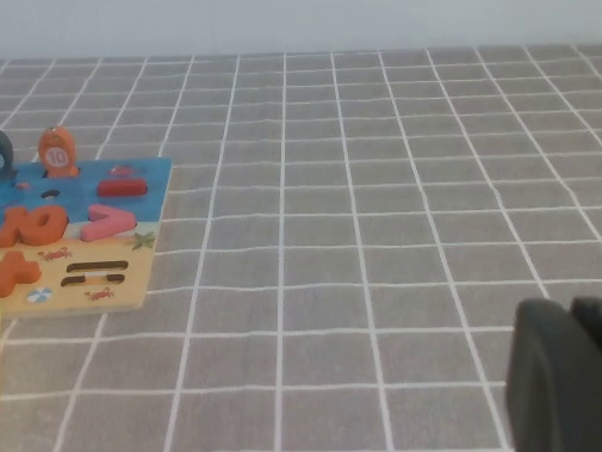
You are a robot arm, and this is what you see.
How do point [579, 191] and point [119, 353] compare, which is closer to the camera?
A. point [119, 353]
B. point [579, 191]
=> A
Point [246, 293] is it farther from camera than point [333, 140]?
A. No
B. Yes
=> A
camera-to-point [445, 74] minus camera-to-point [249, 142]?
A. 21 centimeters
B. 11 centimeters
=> B
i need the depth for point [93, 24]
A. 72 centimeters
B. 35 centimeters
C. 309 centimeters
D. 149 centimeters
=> A
